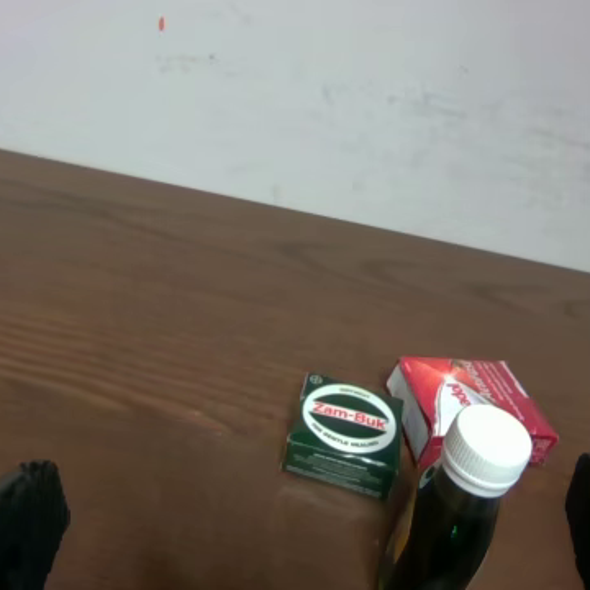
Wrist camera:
The Euclidean distance from the red box @ <436, 384> to the green Zam-Buk box @ <344, 433> measures 74 mm.
The distance from the camera to the bottle is 204 mm.
The green Zam-Buk box @ <344, 433> is roughly 59 mm across.
